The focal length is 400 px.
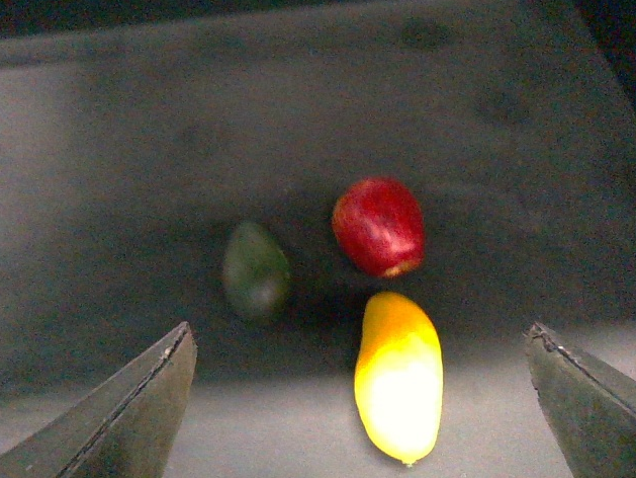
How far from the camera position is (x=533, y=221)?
36.5 cm

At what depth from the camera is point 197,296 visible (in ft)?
1.166

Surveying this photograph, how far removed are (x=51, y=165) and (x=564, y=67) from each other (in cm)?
58.2

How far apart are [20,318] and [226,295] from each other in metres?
0.198

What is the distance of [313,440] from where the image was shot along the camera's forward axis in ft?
0.980

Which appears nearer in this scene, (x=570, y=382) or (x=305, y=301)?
(x=570, y=382)

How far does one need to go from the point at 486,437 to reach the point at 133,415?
0.291 metres

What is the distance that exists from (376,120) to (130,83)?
0.303 meters

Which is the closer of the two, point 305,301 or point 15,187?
point 305,301

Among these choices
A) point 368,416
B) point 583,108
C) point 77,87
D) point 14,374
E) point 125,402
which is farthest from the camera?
point 77,87

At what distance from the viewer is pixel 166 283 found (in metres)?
0.364

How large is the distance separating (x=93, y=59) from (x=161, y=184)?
0.237 metres

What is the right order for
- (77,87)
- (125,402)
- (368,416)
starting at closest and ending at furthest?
(125,402) < (368,416) < (77,87)

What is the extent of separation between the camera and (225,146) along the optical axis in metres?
0.433

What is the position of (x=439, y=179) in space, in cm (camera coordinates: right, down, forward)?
(11.8, -5.7, 39.1)

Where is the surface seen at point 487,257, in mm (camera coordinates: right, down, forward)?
(149, 16, 352)

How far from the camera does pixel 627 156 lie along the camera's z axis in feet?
1.282

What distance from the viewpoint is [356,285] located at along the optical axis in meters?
0.347

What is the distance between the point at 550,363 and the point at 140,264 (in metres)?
0.361

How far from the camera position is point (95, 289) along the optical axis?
1.210ft

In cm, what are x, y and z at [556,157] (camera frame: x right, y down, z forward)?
(23.6, -8.1, 39.6)

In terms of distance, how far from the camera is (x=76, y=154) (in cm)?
44.6

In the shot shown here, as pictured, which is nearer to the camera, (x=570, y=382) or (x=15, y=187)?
(x=570, y=382)
